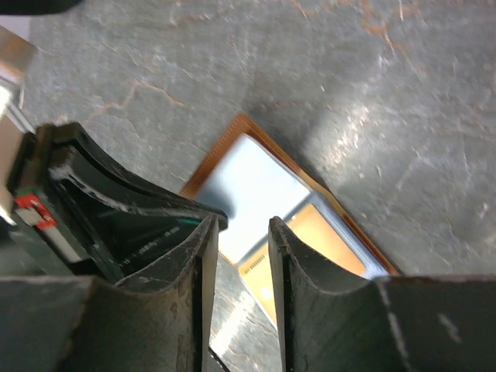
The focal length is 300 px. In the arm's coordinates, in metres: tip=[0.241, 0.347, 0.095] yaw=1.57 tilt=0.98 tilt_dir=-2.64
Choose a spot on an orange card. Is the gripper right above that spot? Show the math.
Orange card: pixel (333, 236)
Spot straight below the gripper: (301, 206)
Offset right in the image ≈ 0.022 m
Offset up in the image ≈ -0.018 m
Image right, in the arm's axes = (cos(yaw), sin(yaw)) = (cos(1.57), sin(1.57)) = (0.001, 1.000)
Image up, in the arm's axes = (-sin(yaw), cos(yaw)) = (-1.000, 0.001)
Move = offset right × image right + offset up × image up = 0.022 × (0.001, 1.000) + (-0.018) × (-1.000, 0.001) = (0.018, 0.022) m
New position = tip + move = (0.241, 0.347) + (0.018, 0.022) = (0.259, 0.369) m
Length of the move = √(0.018² + 0.022²) = 0.028 m
Lined up (within 0.02 m)? 0.028 ≥ 0.02, so no
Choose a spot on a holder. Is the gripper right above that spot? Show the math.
Holder: pixel (256, 182)
Spot straight below the gripper: (301, 206)
Offset right in the image ≈ -0.036 m
Offset up in the image ≈ 0.016 m
Image right, in the arm's axes = (cos(yaw), sin(yaw)) = (cos(1.57), sin(1.57)) = (0.001, 1.000)
Image up, in the arm's axes = (-sin(yaw), cos(yaw)) = (-1.000, 0.001)
Move = offset right × image right + offset up × image up = -0.036 × (0.001, 1.000) + 0.016 × (-1.000, 0.001) = (-0.016, -0.036) m
New position = tip + move = (0.241, 0.347) + (-0.016, -0.036) = (0.225, 0.311) m
Length of the move = √((-0.016)² + (-0.036)²) = 0.039 m
Lined up (within 0.02 m)? 0.039 ≥ 0.02, so no
